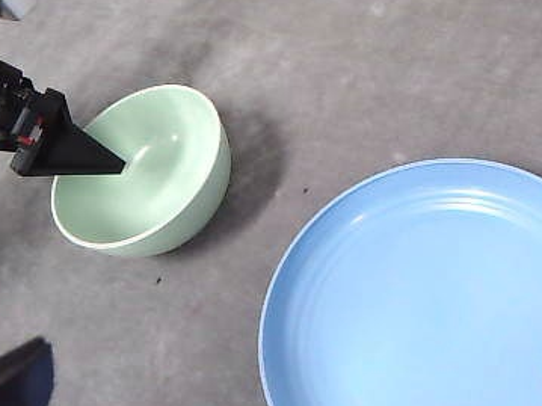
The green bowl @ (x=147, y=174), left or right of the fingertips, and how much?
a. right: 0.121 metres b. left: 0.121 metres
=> b.
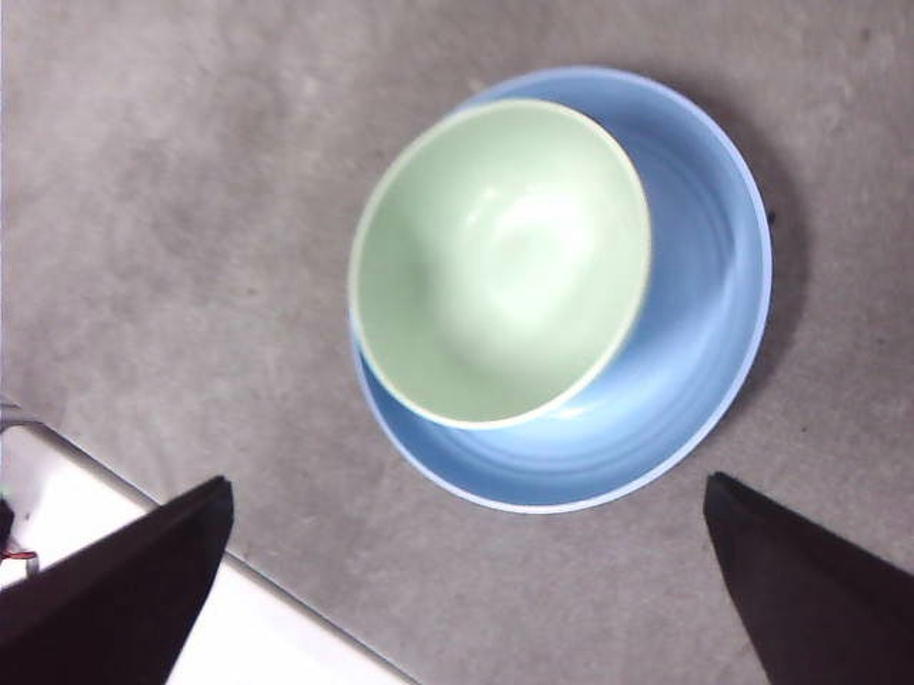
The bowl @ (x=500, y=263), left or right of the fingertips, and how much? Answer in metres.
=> Right: 0.015 metres
